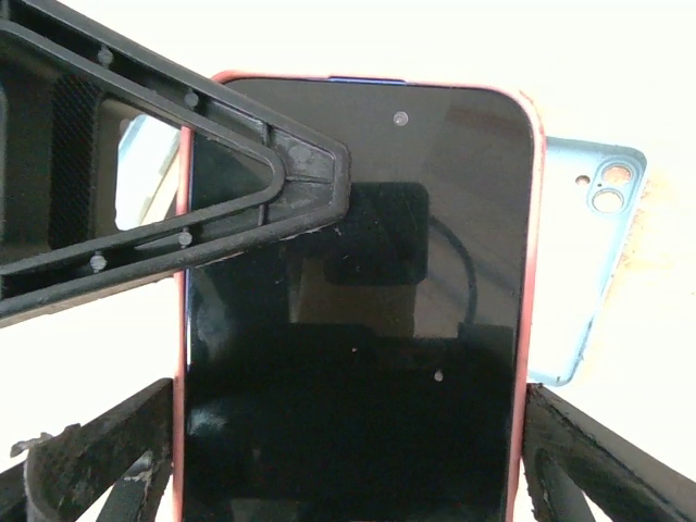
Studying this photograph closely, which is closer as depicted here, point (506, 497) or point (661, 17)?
point (506, 497)

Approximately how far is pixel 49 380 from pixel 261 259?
0.399 m

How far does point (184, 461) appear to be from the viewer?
0.090 meters

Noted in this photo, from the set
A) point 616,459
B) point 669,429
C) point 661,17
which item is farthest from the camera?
point 661,17

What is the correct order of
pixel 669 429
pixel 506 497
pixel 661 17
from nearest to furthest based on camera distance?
pixel 506 497
pixel 669 429
pixel 661 17

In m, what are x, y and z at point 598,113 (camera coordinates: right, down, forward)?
(0.162, -0.093, 0.272)

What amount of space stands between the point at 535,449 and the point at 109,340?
37.6 cm

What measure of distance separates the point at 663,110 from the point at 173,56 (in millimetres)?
464

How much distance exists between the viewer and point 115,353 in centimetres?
36.0

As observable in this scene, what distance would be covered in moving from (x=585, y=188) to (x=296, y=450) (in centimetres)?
24.7

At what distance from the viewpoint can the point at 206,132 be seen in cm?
8.6

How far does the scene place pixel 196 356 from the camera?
0.088m

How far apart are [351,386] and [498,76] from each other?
29.4 centimetres

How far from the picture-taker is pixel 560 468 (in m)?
0.075

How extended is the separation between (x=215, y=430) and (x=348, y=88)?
0.073 metres

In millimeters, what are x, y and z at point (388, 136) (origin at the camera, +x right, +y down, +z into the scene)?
(8, -23, 81)

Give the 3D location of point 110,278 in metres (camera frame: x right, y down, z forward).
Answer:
(-0.043, 0.004, 0.077)

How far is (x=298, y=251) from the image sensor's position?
8.6 cm

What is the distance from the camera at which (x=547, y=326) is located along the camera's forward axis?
0.798ft

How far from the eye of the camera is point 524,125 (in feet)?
0.264

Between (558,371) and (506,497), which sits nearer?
(506,497)

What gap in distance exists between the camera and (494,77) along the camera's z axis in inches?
12.20

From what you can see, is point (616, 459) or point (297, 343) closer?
point (616, 459)
